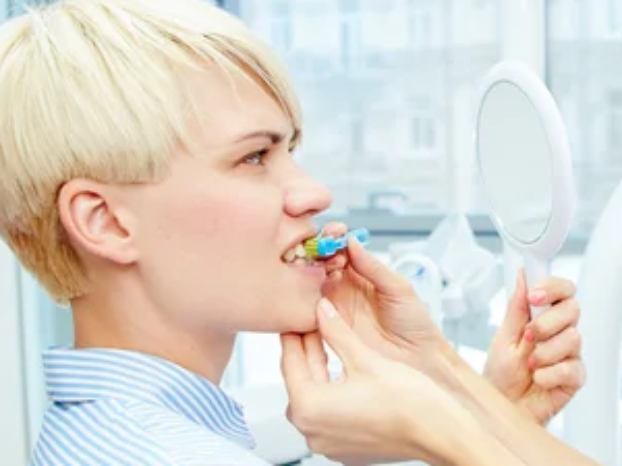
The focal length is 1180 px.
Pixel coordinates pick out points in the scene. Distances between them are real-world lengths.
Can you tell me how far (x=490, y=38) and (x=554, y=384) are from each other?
9.84ft

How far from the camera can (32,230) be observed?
1.04 m

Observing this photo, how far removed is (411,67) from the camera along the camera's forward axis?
4.12 metres

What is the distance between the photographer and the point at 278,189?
1.03 metres

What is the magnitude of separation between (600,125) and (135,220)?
3432 millimetres

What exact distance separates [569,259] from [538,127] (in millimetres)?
3360

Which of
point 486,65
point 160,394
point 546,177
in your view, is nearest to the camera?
point 160,394

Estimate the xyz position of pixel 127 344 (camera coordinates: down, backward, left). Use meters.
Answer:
(0.10, -1.05, 0.16)

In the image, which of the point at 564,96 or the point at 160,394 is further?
the point at 564,96

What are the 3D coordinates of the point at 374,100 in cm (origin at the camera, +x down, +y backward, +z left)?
(-47, -414, -22)

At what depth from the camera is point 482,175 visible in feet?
4.42

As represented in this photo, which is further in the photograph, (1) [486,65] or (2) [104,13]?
(1) [486,65]

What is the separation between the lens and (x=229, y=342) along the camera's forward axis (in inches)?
42.7

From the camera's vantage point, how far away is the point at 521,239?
51.5 inches

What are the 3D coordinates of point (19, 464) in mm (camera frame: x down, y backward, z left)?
(567, -2959, 708)

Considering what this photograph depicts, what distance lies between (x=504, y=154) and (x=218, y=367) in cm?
43

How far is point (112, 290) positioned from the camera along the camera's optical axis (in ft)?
3.44

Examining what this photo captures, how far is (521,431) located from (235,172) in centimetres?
46

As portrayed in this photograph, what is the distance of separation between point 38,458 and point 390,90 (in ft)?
10.7

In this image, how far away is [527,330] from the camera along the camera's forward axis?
1.24 metres

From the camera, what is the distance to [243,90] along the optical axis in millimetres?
1028

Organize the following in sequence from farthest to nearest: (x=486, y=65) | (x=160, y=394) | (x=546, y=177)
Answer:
1. (x=486, y=65)
2. (x=546, y=177)
3. (x=160, y=394)

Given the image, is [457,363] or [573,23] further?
[573,23]
